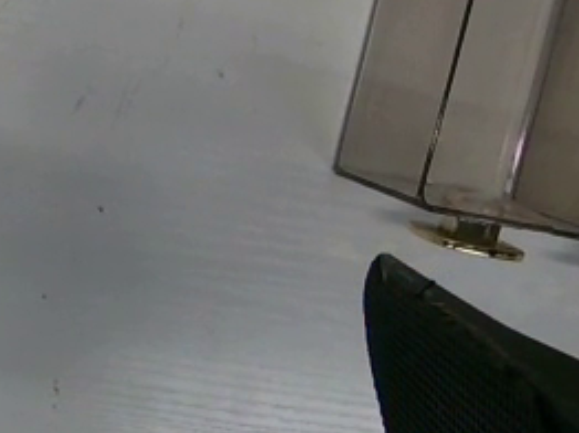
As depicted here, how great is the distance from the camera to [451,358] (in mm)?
108

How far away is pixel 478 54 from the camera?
34.5cm

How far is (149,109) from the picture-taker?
295 millimetres

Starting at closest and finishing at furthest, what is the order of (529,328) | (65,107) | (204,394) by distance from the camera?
(65,107) < (204,394) < (529,328)

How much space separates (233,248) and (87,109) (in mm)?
75

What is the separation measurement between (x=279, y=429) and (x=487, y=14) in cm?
17.8

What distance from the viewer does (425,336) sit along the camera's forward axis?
0.389 ft

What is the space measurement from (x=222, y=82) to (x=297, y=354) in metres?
0.109

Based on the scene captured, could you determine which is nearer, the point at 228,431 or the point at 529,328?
the point at 228,431

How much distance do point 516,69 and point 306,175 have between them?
9.5cm

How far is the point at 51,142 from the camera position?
0.284 meters

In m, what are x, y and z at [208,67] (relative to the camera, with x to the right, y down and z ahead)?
(-0.028, -0.052, 0.301)

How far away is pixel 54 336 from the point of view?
11.75 inches

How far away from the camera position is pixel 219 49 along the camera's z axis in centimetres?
30.1

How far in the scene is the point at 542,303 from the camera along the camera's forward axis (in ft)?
1.262

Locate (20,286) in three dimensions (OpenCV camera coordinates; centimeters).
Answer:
(-9.2, 2.4, 29.0)

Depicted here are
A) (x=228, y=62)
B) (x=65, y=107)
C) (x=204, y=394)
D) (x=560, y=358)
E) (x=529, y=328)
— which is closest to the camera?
(x=560, y=358)

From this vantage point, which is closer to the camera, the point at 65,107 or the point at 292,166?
the point at 65,107

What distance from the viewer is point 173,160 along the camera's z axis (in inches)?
11.93

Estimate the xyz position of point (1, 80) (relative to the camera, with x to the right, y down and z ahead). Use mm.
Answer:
(-94, -44, 272)

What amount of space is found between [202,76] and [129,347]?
10.1 cm

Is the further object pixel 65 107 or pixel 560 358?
pixel 65 107

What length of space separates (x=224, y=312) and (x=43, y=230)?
0.248 feet
